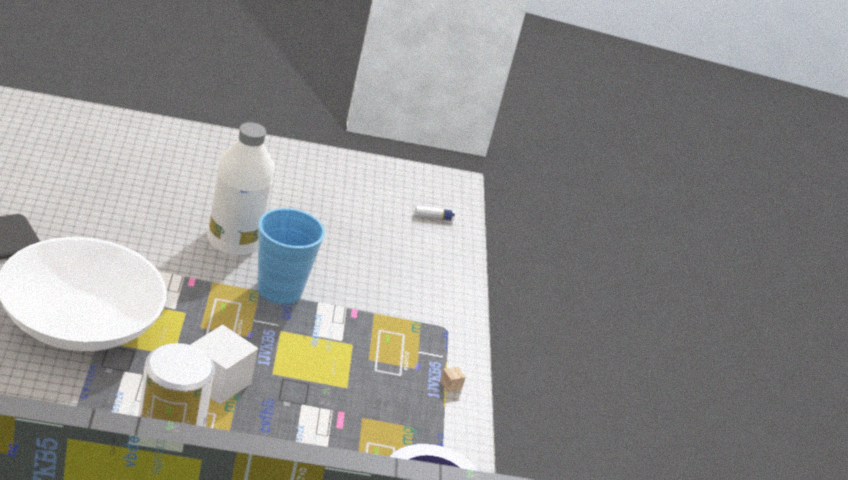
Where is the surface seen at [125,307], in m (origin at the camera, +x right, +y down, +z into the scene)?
(-0.326, 0.074, 1.704)

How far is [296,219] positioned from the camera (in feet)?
5.837

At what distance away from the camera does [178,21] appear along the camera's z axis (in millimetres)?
3939

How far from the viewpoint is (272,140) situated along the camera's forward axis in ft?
6.724

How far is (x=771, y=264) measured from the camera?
3602 mm

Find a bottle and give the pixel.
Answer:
(241, 192)

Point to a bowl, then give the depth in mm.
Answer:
[81,293], 1711 mm

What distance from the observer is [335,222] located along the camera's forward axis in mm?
1929

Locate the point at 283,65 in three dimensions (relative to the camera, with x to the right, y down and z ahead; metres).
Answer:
(-0.349, -0.433, 3.871)

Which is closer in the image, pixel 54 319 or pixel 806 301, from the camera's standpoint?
pixel 54 319

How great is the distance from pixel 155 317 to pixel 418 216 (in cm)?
44.4

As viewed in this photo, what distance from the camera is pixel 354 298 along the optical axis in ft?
5.950

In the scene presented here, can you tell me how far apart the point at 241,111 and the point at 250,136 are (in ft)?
6.306

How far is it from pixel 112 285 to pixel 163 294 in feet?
0.265

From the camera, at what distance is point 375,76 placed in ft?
11.783

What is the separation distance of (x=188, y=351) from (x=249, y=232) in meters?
0.348

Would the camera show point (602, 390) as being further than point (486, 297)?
Yes

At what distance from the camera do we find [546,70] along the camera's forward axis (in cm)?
413.9
